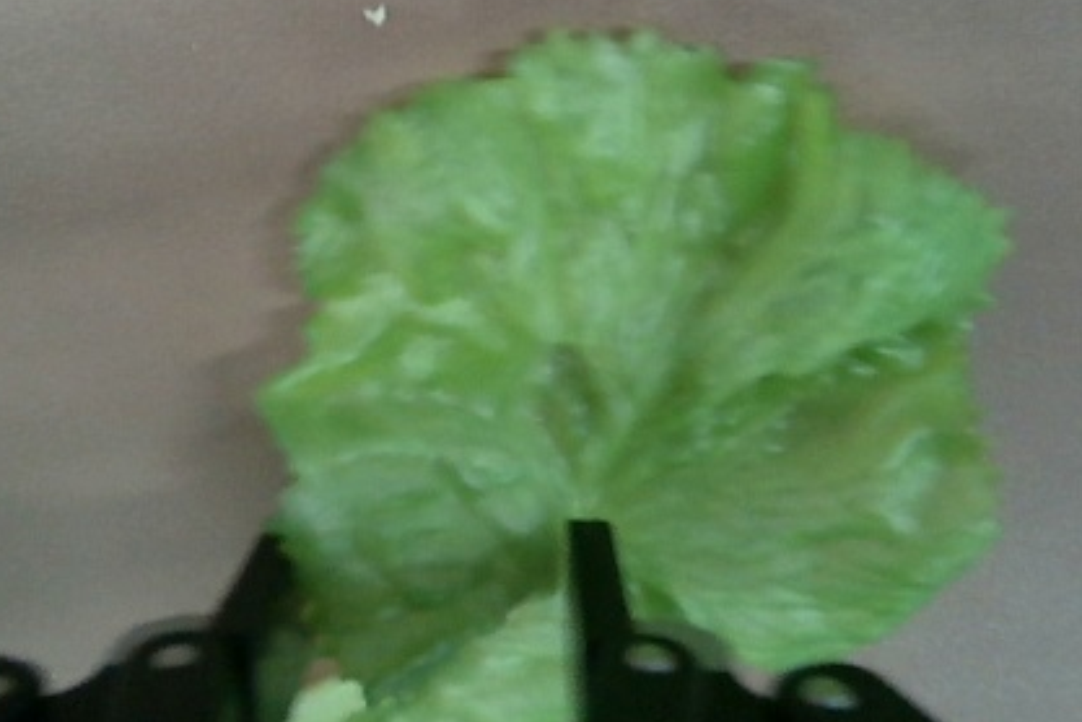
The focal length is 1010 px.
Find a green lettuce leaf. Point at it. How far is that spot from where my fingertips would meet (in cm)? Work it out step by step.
Where the fingertips would meet: at (446, 577), depth ≈ 16.4 cm
Green lettuce leaf: at (660, 315), depth ≈ 14.1 cm
Ahead = object depth - fingertip depth = 14.1 - 16.4 = -2.3 cm
Right of the fingertips ≈ 3.2 cm
Down from the fingertips ≈ -4.5 cm
Straight-line distance = sqrt(ahead^2 + right^2 + down^2) = sqrt((-2.3)^2 + 3.2^2 + (-4.5)^2) = 6.0 cm
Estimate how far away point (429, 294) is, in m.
0.141
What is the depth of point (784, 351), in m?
0.142
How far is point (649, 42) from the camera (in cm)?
14.4
